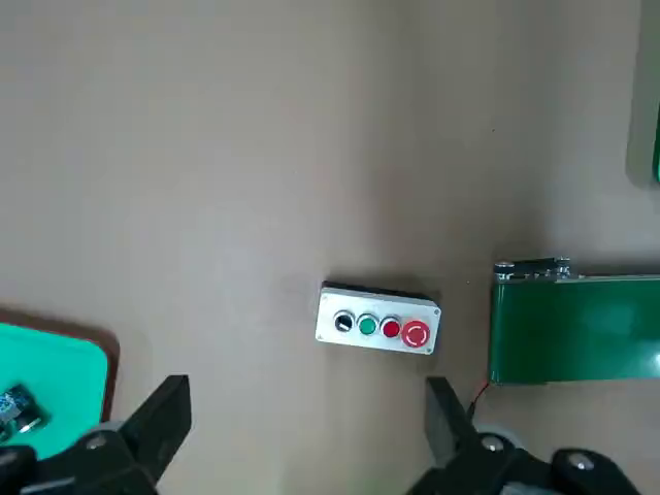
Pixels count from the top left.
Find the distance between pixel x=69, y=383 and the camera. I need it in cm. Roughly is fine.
63 centimetres

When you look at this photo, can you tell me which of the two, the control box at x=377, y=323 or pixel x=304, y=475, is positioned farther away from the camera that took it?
Pixel x=304, y=475

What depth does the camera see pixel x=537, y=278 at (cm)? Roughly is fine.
57 centimetres

